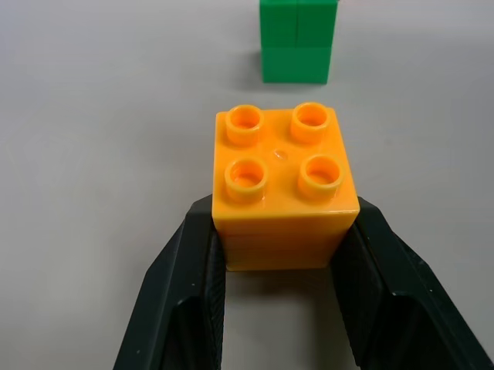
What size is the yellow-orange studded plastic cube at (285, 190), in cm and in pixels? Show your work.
Physical span: about 4.4 cm
Opposite edges: (282, 109), (288, 268)
Span in the image = sqrt((288 - 282)^2 + (268 - 109)^2) = 159 px
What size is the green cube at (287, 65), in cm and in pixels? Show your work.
Physical span: about 2.9 cm
Opposite edges: (262, 65), (329, 65)
Span in the image = 329 - 262 = 67 px
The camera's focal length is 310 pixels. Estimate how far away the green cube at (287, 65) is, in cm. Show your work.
Depth = focal length * physical span / span in the image = 310 * 2.9 / 67 = 13.4 cm
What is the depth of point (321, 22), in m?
0.12
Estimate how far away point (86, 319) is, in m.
0.08
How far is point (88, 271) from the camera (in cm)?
9.0
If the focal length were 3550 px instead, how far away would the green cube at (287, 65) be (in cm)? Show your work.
Depth = focal length * physical span / span in the image = 3550 * 2.9 / 67 = 153.7 cm
